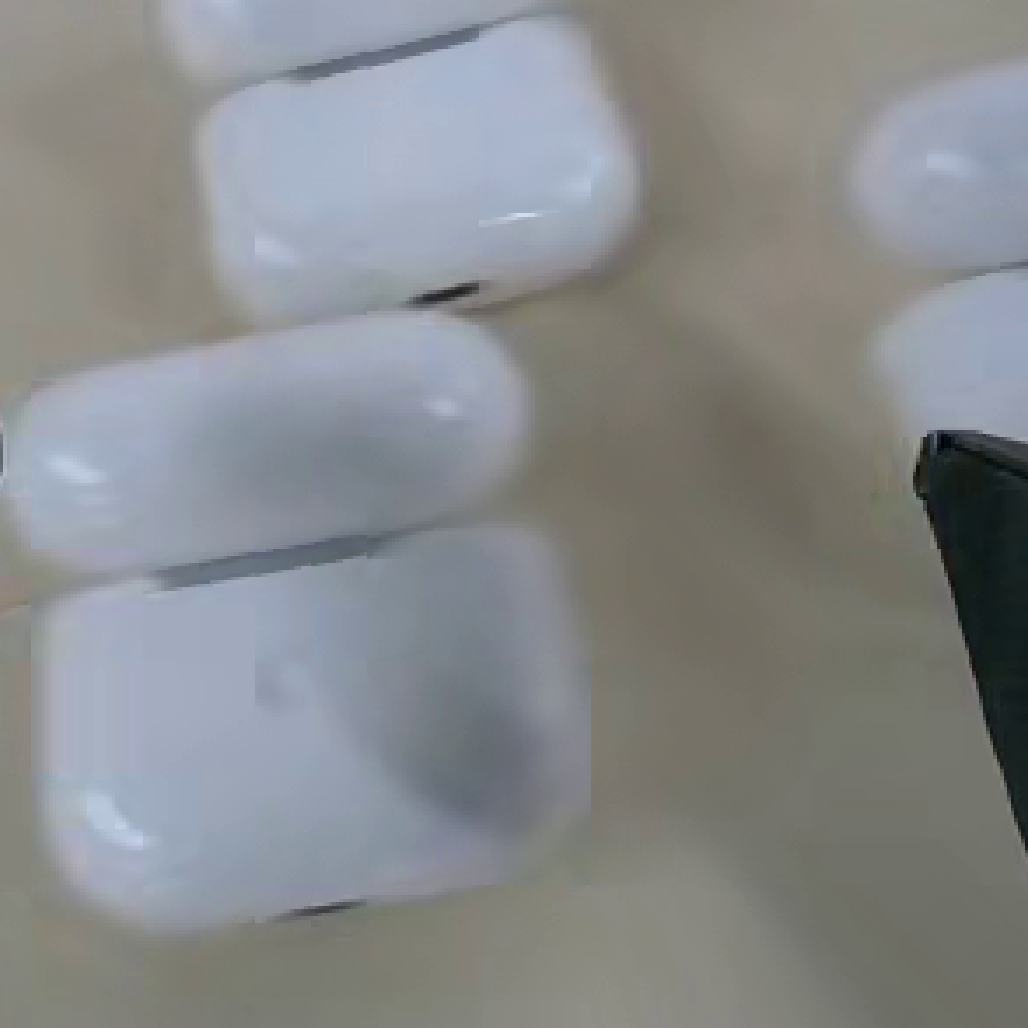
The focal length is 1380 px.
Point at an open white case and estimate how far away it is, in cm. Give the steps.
Location: (295, 659)
Edges: (253, 339), (338, 903)
Size in pixels = √((338 - 253)² + (903 - 339)²) = 570 px
True size ≈ 5.4 cm
Depth = focal length × true size / size in pixels = 1380 × 5.4 / 570 = 13.1 cm
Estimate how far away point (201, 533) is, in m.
0.131
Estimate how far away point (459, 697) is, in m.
0.118
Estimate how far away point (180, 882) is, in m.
0.114
